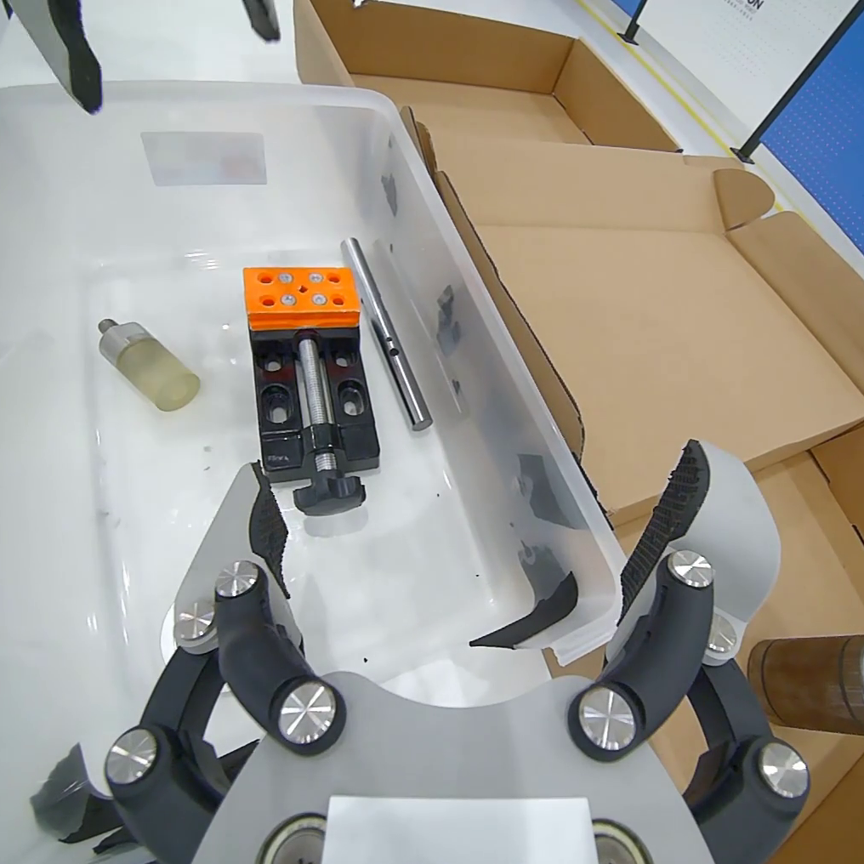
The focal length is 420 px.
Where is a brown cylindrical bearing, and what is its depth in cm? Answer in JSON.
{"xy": [832, 684], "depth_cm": 20.3}
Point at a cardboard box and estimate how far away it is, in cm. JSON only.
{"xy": [662, 309], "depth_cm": 28.7}
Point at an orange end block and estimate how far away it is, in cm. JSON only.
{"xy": [280, 298], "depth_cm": 21.0}
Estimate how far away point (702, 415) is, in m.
0.245
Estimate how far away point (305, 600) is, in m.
0.201
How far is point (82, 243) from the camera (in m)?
0.235
